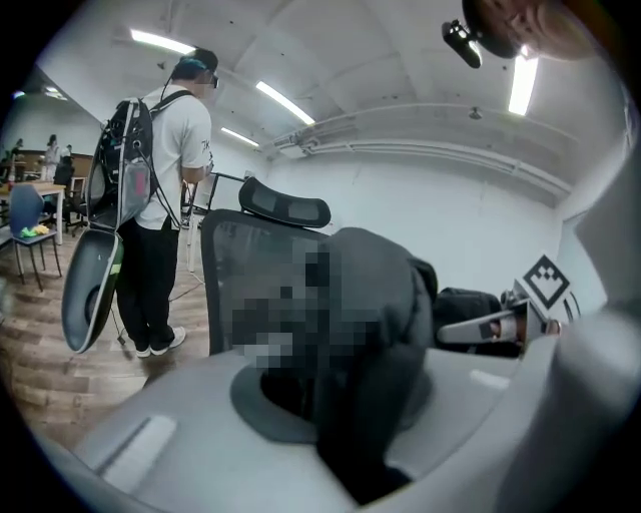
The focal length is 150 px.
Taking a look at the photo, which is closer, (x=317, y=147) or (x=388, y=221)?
(x=388, y=221)

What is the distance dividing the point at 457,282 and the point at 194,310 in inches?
128.35

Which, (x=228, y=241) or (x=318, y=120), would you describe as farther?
(x=318, y=120)

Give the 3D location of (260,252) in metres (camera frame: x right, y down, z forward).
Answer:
(-0.201, -0.007, 0.468)

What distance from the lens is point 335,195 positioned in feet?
11.112

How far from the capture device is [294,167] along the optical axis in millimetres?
4424

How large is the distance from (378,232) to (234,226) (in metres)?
2.653

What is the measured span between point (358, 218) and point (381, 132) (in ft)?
6.550

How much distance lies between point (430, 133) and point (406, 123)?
1.721ft

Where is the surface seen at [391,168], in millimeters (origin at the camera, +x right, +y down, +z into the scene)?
(1357, -1727, 2635)

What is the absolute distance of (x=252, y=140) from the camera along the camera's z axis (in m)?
3.720

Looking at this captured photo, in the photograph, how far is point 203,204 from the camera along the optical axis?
151.7cm

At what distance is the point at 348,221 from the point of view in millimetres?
3119

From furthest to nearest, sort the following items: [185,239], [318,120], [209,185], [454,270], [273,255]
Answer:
[318,120] → [185,239] → [454,270] → [209,185] → [273,255]

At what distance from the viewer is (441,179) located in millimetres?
2065

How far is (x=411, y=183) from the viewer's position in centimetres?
239.1

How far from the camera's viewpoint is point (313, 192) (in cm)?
379.0

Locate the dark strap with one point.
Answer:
[376,332]
